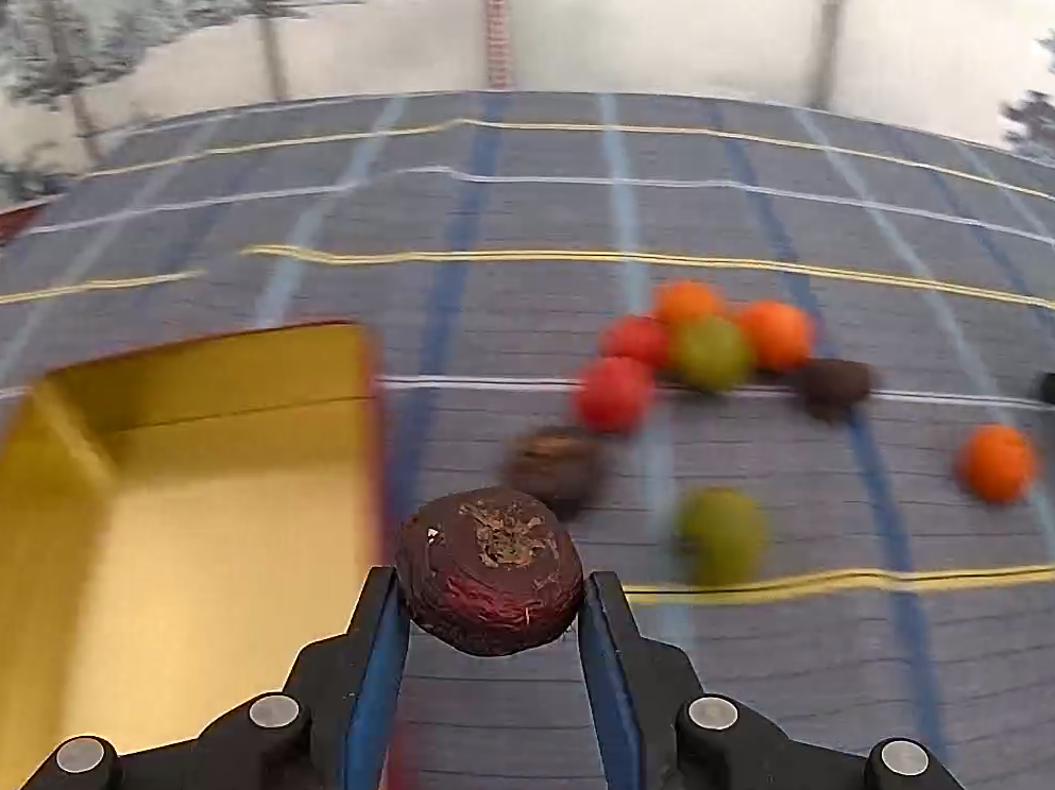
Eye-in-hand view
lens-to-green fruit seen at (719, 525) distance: 0.215 m
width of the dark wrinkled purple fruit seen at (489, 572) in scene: 0.032 m
